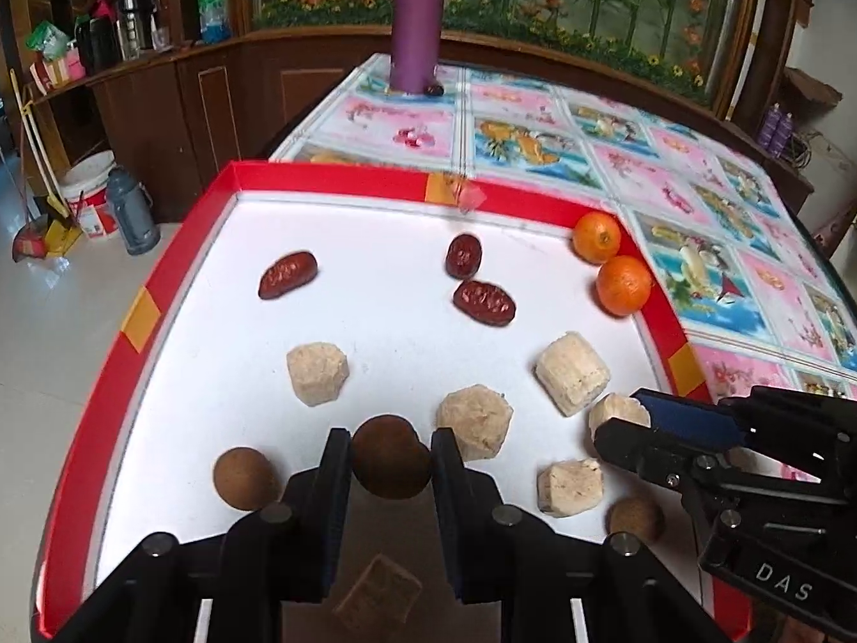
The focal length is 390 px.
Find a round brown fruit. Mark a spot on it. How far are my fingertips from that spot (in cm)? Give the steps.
Where the fingertips would meet: at (387, 445), depth ≈ 13.1 cm
Round brown fruit: at (392, 457), depth ≈ 10.6 cm
Ahead = object depth − fingertip depth = 10.6 − 13.1 = -2.5 cm
Right of the fingertips ≈ 0.1 cm
Down from the fingertips ≈ -0.3 cm
Distance = √(ahead² + right² + down²) = √((-2.5)² + 0.1² + (-0.3)²) = 2.5 cm
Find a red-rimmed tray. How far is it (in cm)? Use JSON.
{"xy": [330, 176], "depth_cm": 22.0}
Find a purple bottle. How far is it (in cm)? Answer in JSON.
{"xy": [416, 17], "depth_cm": 34.2}
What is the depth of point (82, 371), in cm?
98.2
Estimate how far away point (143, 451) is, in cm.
13.0
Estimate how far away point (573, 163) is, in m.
0.325
